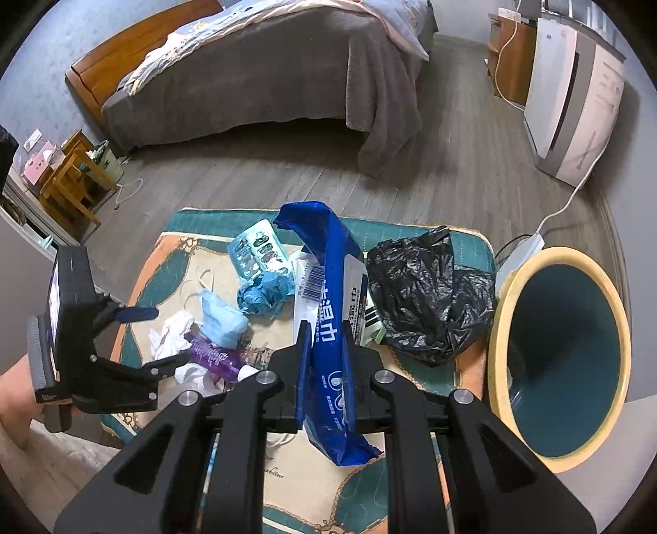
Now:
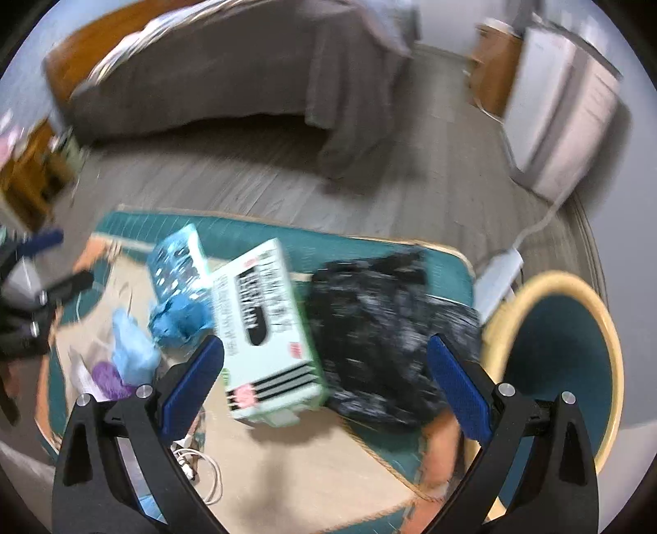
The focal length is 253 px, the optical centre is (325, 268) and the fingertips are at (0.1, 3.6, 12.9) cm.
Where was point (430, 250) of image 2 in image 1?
[457, 232]
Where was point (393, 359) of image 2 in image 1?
[432, 306]
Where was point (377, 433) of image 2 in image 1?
[421, 363]
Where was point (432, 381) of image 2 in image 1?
[460, 323]
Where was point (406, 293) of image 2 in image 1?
[440, 261]
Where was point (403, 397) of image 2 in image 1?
[439, 333]
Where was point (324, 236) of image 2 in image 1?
[375, 223]
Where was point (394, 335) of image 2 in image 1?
[433, 290]
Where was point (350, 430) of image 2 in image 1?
[400, 366]
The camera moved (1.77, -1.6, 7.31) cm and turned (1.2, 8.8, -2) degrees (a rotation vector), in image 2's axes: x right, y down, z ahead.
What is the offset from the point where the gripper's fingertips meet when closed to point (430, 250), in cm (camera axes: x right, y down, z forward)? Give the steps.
In image 1: (457, 232)
Lens distortion: too large to triangulate
Depth by eye: about 23.0 cm
Right of the camera: about 10.3 cm
Down from the camera: about -1.8 cm
Offset = (right, down, depth) - fingertips = (10.3, -1.8, 23.0) - (0.1, 3.6, 12.9) = (10.2, -5.4, 10.1) cm
Would closing now pinch that exact spot? no
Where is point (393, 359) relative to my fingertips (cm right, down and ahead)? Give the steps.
In image 1: (432, 306)
Lens distortion: small
With the camera's turn undone = (432, 306) rotated by (-1.2, -8.8, 2) degrees = (388, 312)
Shift in y = 312 - 359 = -47 px
Pixels from centre = 312 - 268 = 44 px
Depth = (focal length * move down - pixels from centre * move ahead) / shift = (253 * (-1.6) - 44 * 7.31) / (-47) = (-404.8 - 321.64) / (-47) = -726.44 / (-47) = 15.5 cm
Right of the camera: about 4.5 cm
Down from the camera: about 6.0 cm
Offset = (right, down, depth) - fingertips = (4.5, 6.0, 15.5) - (0.1, 3.6, 12.9) = (4.4, 2.4, 2.6) cm
Would closing now pinch that exact spot? no
